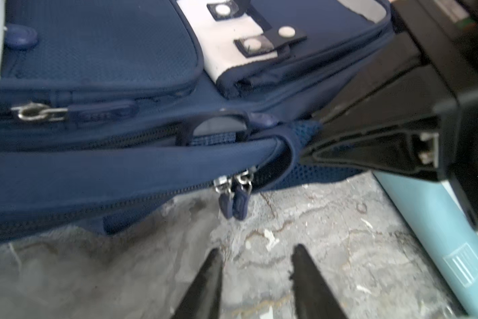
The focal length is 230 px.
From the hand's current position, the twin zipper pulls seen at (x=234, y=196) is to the left.
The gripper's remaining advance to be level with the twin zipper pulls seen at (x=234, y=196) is 1.3 in.
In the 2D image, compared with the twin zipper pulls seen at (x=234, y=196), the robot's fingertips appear lower.
